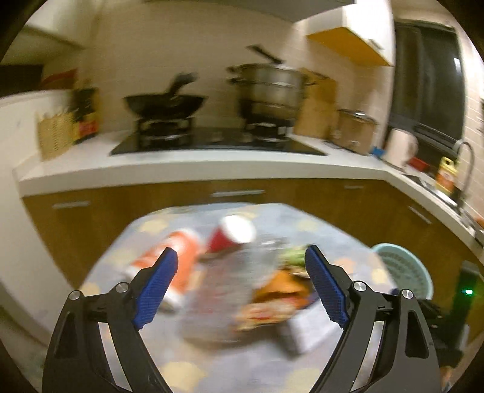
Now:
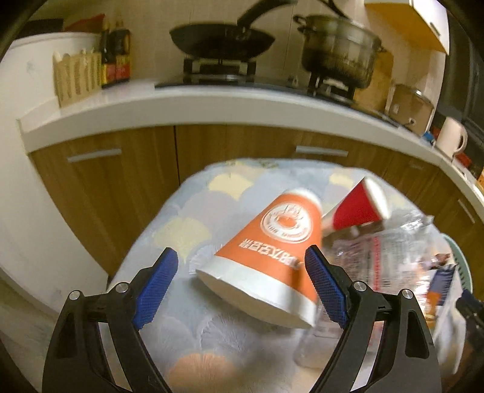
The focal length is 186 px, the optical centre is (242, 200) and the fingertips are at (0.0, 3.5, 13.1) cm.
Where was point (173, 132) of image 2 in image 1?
[124, 189]
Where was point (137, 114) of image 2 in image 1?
[98, 177]
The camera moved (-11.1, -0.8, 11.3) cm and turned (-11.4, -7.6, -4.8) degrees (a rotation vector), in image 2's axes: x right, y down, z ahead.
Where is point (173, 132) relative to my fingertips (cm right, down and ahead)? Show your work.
Same point in image 1: (124, 189)
Lens distortion: too large to triangulate
Depth ≈ 28.9 cm
Right of the camera ≈ -11.8 cm
Down from the camera ≈ -11.6 cm
Offset = (right, down, depth) - fingertips = (-11.8, -11.6, 28.9) - (0.0, 3.5, 13.1) = (-11.8, -15.1, 15.8) cm
Between the fingers? no
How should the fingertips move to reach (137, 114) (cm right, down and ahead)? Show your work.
Same point in image 1: (98, 177)
Lens distortion: too large to triangulate
Depth ≈ 24.2 cm
Right of the camera ≈ -16.8 cm
Down from the camera ≈ -13.8 cm
Offset = (right, down, depth) - fingertips = (-16.8, -13.8, 24.2) - (0.0, 3.5, 13.1) = (-16.8, -17.3, 11.1) cm
Between the fingers? no
